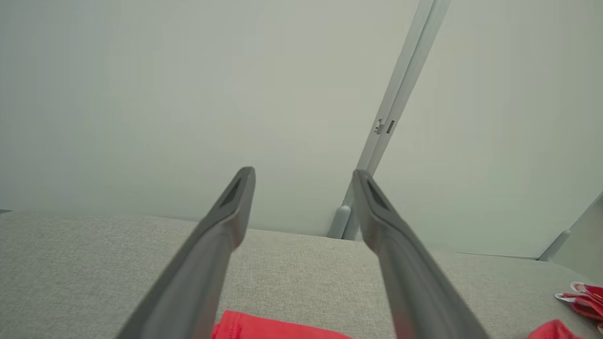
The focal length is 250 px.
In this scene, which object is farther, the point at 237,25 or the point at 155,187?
the point at 155,187

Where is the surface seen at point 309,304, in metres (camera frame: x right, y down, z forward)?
(0.009, 0.144, 0.259)

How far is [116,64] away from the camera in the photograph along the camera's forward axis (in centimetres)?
43.2

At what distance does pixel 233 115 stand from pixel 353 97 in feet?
0.857

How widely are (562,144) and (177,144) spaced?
1054 mm

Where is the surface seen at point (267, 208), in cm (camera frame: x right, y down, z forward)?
(-9.2, 10.2, 64.3)

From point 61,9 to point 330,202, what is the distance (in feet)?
2.222

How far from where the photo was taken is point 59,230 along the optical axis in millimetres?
264

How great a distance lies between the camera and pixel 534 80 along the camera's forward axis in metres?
0.578

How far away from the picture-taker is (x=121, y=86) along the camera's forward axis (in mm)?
452

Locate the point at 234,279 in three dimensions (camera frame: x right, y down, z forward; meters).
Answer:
(-0.073, 0.120, 0.264)

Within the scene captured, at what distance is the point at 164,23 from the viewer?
1.348 feet

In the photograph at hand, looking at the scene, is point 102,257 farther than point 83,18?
No

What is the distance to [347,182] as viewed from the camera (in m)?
0.637

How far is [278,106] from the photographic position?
1.689 ft

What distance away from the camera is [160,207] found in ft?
1.961

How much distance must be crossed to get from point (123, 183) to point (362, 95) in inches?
23.08

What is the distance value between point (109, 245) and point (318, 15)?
1.574ft

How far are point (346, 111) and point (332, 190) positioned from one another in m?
0.213

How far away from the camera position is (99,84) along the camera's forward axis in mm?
445

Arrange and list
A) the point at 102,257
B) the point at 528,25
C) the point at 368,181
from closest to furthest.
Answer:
the point at 368,181
the point at 102,257
the point at 528,25

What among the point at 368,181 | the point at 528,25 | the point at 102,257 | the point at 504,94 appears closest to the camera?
the point at 368,181

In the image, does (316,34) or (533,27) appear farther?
(533,27)
